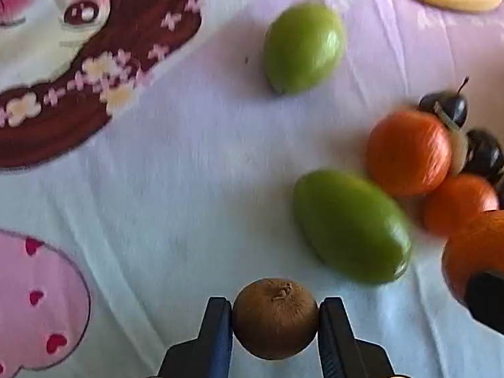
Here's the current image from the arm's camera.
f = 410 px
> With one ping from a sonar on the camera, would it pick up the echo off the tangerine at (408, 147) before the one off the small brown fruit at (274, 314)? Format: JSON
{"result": "no"}
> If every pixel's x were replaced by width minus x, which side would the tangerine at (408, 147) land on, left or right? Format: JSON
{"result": "left"}
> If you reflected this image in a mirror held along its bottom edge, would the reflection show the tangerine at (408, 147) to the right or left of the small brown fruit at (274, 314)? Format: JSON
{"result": "right"}
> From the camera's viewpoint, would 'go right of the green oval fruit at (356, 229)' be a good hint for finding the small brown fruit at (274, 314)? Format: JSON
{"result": "no"}
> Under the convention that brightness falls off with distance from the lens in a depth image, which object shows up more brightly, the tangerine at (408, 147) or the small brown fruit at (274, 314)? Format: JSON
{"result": "the small brown fruit"}
